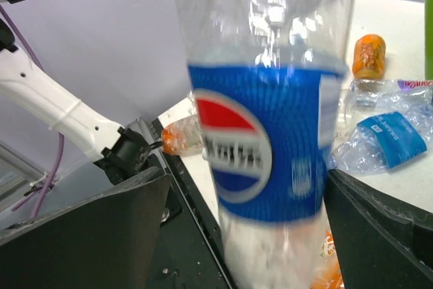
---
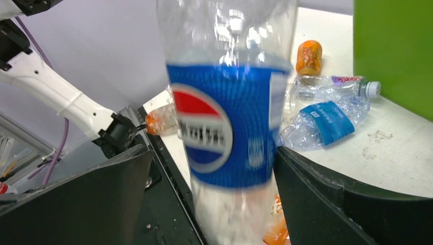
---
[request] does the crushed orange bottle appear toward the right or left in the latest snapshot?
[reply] right
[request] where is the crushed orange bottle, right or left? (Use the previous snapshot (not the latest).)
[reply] right
